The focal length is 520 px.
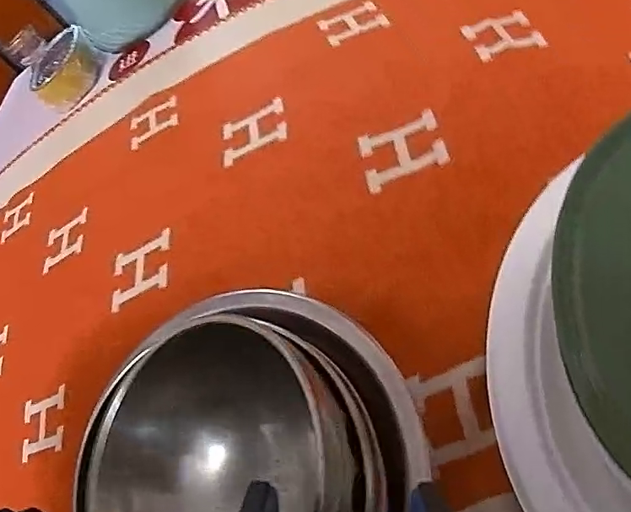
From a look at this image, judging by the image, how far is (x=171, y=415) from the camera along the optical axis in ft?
0.58

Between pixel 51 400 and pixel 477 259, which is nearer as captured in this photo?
pixel 477 259

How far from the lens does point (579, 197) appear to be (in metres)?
0.17

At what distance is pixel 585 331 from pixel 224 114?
29.1cm

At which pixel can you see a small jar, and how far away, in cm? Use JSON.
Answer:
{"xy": [62, 64], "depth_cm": 48.5}

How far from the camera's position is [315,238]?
0.27 m

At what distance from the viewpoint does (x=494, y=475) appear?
0.17 metres

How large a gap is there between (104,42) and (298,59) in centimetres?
28.5

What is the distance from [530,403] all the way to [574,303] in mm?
39

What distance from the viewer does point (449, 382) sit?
7.92 inches

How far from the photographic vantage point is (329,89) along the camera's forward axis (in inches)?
12.97

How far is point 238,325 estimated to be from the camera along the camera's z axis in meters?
0.16

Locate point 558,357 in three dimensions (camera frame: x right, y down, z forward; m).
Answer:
(0.090, 0.034, 0.172)

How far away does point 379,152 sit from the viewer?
0.28 m

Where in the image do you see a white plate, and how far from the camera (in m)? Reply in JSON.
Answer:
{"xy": [517, 422], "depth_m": 0.165}

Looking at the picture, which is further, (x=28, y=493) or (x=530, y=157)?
(x=28, y=493)

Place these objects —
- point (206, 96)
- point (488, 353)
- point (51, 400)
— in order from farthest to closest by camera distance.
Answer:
point (206, 96) > point (51, 400) > point (488, 353)

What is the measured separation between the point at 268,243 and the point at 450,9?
214 millimetres

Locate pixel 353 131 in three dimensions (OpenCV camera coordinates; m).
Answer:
(0.022, -0.074, 0.299)

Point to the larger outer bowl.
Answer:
(248,457)
